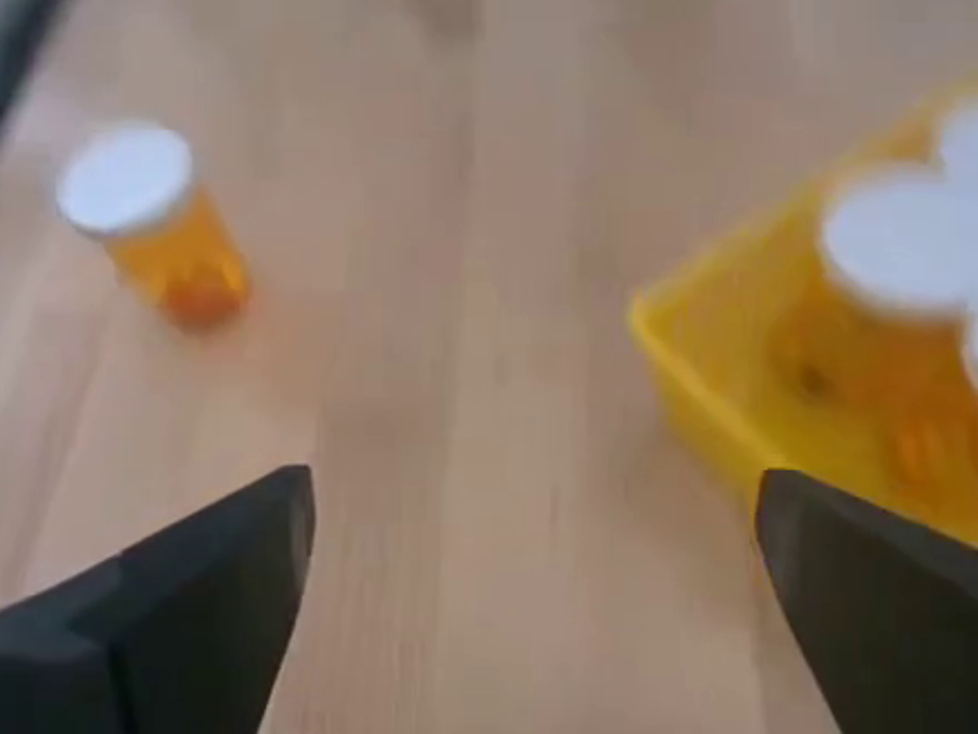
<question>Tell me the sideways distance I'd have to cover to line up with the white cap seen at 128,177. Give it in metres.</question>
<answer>0.119 m left.</answer>
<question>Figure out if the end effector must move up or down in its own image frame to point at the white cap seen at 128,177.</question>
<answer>Up.</answer>
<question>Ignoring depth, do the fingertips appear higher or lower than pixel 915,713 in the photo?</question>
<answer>Higher.</answer>
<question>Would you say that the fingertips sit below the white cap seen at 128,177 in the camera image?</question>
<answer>Yes.</answer>
